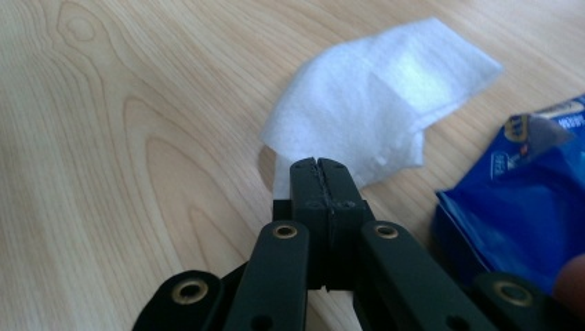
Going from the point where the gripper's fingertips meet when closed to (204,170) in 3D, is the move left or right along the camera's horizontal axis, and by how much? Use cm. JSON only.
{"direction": "left", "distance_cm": 4.4}

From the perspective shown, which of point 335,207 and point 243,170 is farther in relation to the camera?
point 243,170

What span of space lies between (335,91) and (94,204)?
0.099 metres

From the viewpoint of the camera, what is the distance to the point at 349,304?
9.6 cm

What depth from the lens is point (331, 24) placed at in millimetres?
182

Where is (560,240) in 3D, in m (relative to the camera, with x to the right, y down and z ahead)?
(0.076, 0.021, 0.084)

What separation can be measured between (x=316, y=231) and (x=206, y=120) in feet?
0.274

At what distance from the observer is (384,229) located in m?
0.072

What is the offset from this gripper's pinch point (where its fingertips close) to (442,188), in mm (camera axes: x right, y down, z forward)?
(53, 1, 10)

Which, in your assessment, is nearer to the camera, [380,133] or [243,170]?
[380,133]

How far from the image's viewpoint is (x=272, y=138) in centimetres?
10.7

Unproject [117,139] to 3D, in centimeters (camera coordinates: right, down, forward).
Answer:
(-7.4, -1.1, 12.7)

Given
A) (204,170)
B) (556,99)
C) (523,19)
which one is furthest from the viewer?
(523,19)

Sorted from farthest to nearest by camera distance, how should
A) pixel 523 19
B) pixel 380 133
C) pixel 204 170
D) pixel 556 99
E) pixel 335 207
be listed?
1. pixel 523 19
2. pixel 556 99
3. pixel 204 170
4. pixel 380 133
5. pixel 335 207

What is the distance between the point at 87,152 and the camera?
12.3cm

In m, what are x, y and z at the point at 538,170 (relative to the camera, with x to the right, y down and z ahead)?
(0.077, 0.001, 0.093)

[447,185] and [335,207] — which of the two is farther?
[447,185]

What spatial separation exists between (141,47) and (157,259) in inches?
4.65

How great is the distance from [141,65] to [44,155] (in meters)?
0.062

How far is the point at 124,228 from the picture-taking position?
0.350 ft

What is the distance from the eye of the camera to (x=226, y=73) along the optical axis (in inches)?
6.03

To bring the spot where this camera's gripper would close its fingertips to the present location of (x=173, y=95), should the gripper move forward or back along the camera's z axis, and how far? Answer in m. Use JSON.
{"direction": "forward", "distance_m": 0.030}

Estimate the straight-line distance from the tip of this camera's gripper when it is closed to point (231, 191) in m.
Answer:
0.033

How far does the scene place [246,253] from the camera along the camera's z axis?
0.342 ft

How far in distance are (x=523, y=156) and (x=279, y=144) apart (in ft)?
0.274

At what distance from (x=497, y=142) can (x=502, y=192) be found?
0.041 metres

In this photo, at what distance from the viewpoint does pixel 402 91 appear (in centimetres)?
10.6
